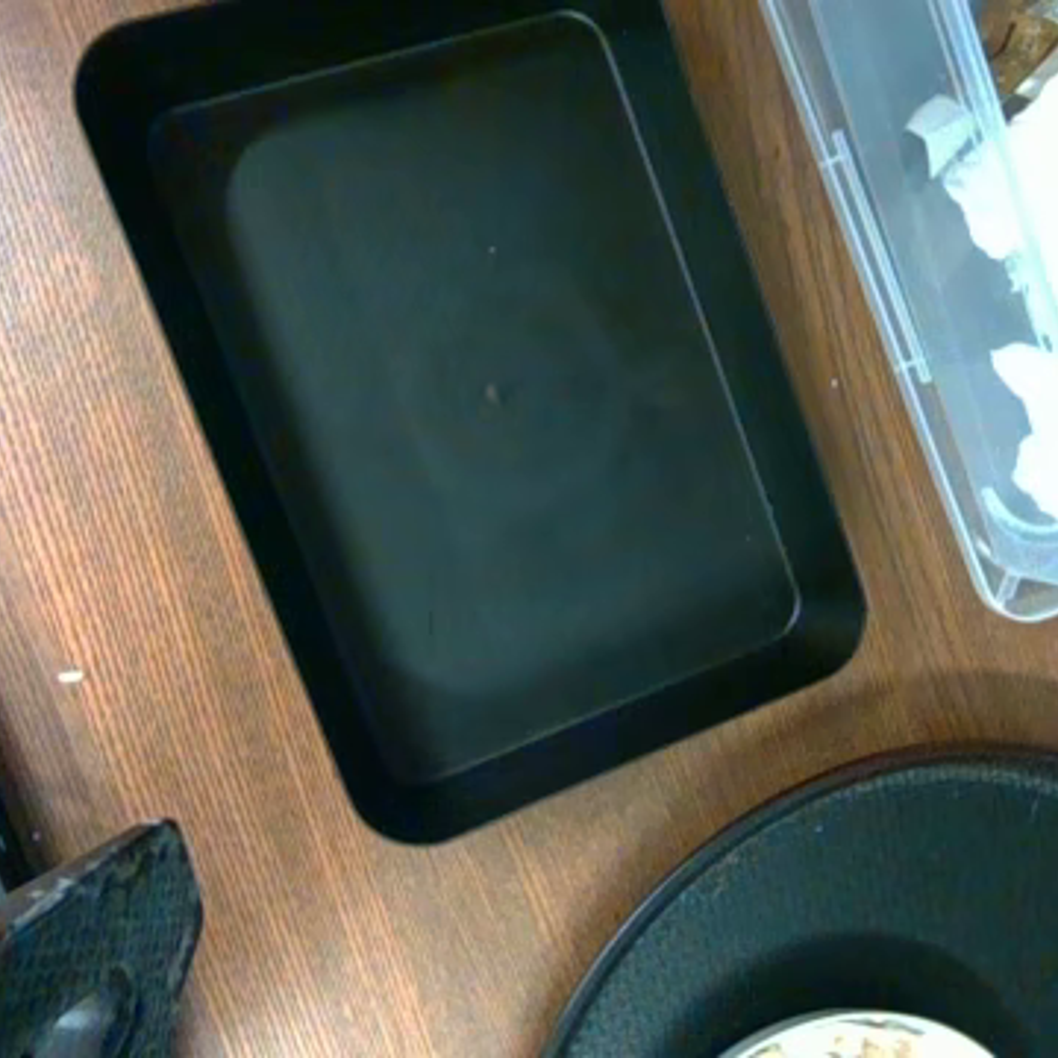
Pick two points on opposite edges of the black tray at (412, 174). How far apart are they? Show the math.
True size ~ 19.7 cm
Opposite edges: (218, 458), (742, 249)
Size in pixels = sqrt((742 - 218)**2 + (458 - 249)**2) = 564 px
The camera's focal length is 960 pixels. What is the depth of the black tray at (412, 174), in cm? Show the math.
Distance from the camera = focal length * true size / size in pixels = 960 * 19.7 / 564 = 33.5 cm
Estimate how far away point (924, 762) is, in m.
0.39
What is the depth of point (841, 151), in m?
0.37
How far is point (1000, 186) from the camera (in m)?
0.29
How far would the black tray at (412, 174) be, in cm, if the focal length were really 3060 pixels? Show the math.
Distance from the camera = focal length * true size / size in pixels = 3060 * 19.7 / 564 = 106.9 cm
